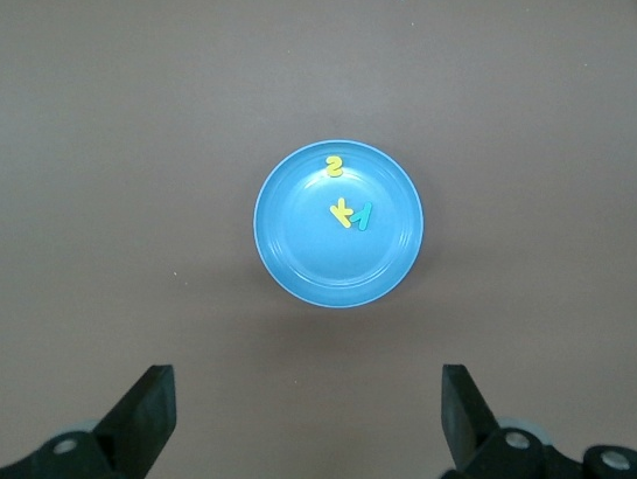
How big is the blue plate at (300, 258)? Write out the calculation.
True size ≈ 19.8 cm
Opposite edges: (253, 224), (422, 224)
Apparent size = 422 − 253 = 169 px
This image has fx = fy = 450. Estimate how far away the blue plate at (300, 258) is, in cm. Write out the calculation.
Distance = focal length × true size ÷ apparent size = 450 × 19.8 ÷ 169 = 52.7 cm
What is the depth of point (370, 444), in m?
0.57
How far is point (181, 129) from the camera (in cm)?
54.3
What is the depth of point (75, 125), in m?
0.54
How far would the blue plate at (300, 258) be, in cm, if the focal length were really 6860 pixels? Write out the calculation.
Distance = focal length × true size ÷ apparent size = 6860 × 19.8 ÷ 169 = 803.7 cm
